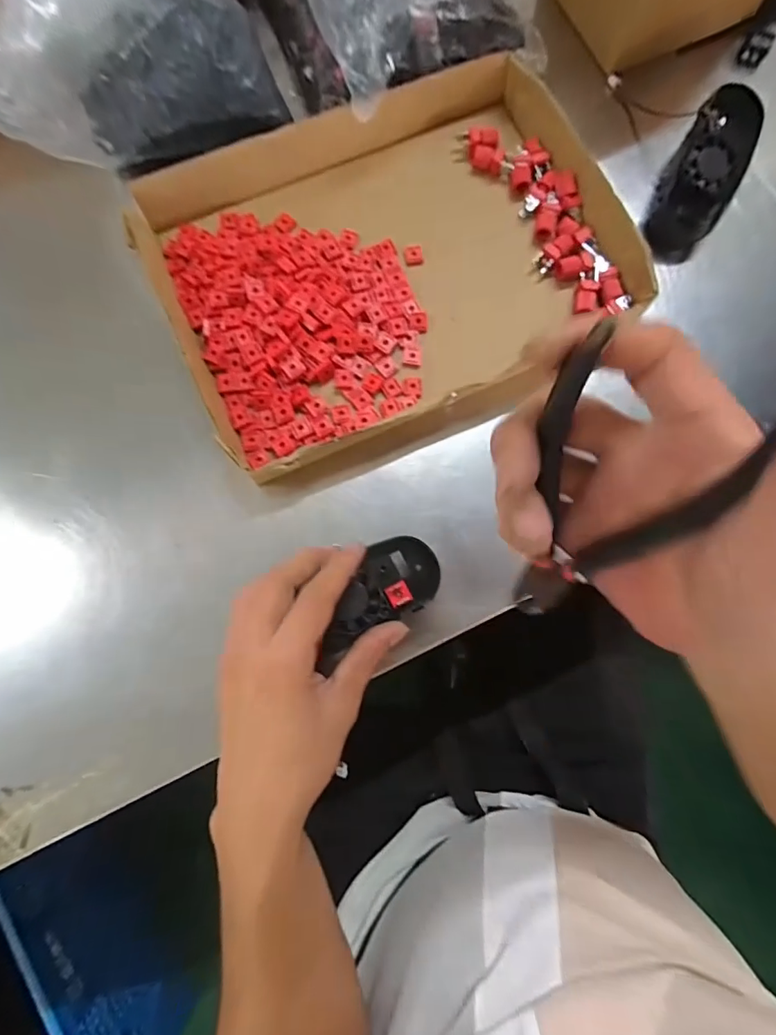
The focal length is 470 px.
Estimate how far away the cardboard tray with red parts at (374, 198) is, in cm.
34.8
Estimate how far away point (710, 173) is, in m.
0.342
